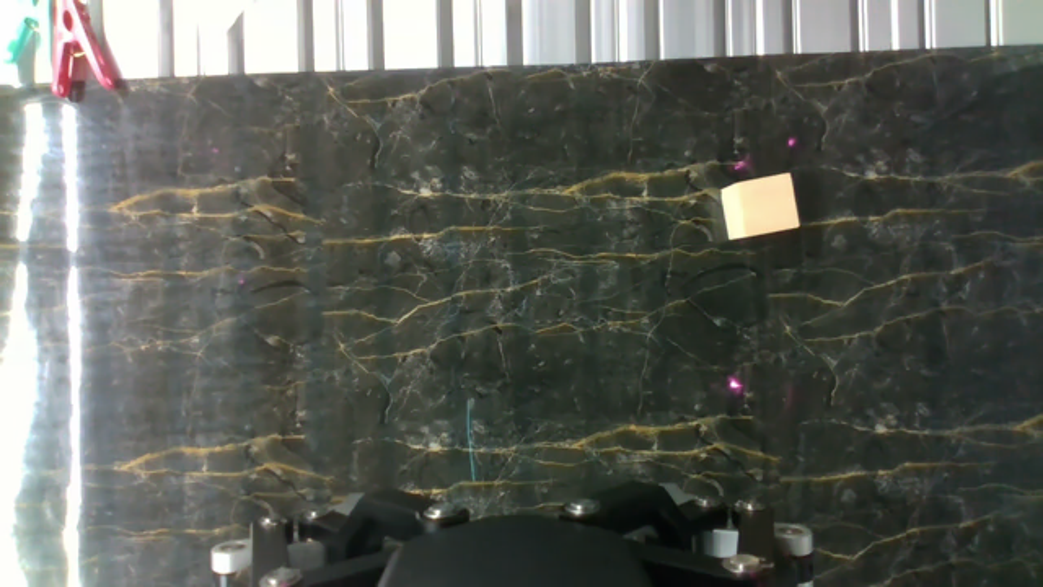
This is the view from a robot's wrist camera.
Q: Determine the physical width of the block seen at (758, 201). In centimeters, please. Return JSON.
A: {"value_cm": 3.7}
